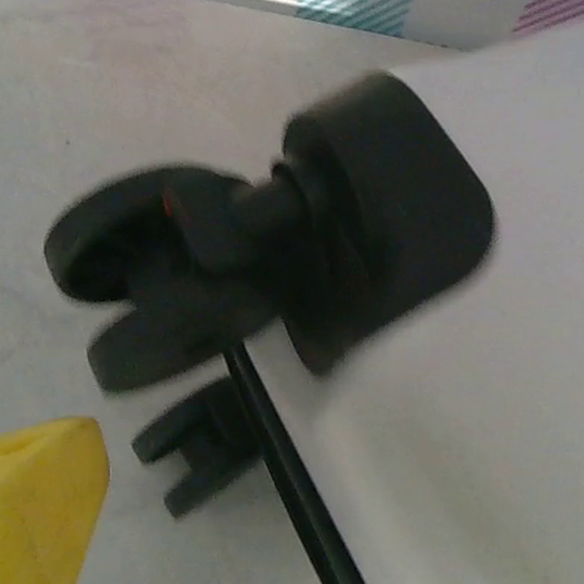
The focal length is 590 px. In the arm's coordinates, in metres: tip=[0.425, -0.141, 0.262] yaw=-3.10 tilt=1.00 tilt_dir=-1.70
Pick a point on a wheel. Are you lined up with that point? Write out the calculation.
Wheel: at (131, 250)
Spot straight below the gripper: (248, 531)
Gap right in the image: about -0.050 m
Gap up in the image: about 0.057 m
Image right, in the arm's axes = (cos(yaw), sin(yaw)) = (cos(-3.10), sin(-3.10)) = (-0.999, -0.042)
Image up, in the arm's axes = (-sin(yaw), cos(yaw)) = (0.042, -0.999)
Move = gap right * image right + gap up * image up = -0.050 * (-0.999, -0.042) + 0.057 * (0.042, -0.999) = (0.052, -0.055) m
Goal = tip + move = (0.425, -0.141) + (0.052, -0.055) = (0.477, -0.196) m
Distance to move = sqrt(0.052^2 + (-0.055)^2) = 0.076 m
Lined up (within 0.02 m)? 0.076 >= 0.02, so no
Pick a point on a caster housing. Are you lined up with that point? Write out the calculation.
Caster housing: at (385, 211)
Spot straight below the gripper: (248, 531)
Gap right in the image: about 0.011 m
Gap up in the image: about 0.059 m
Image right, in the arm's axes = (cos(yaw), sin(yaw)) = (cos(-3.10), sin(-3.10)) = (-0.999, -0.042)
Image up, in the arm's axes = (-sin(yaw), cos(yaw)) = (0.042, -0.999)
Move = gap right * image right + gap up * image up = 0.011 * (-0.999, -0.042) + 0.059 * (0.042, -0.999) = (-0.009, -0.059) m
Goal = tip + move = (0.425, -0.141) + (-0.009, -0.059) = (0.416, -0.200) m
Distance to move = sqrt((-0.009)^2 + (-0.059)^2) = 0.060 m
Lined up (within 0.02 m)? 0.060 >= 0.02, so no
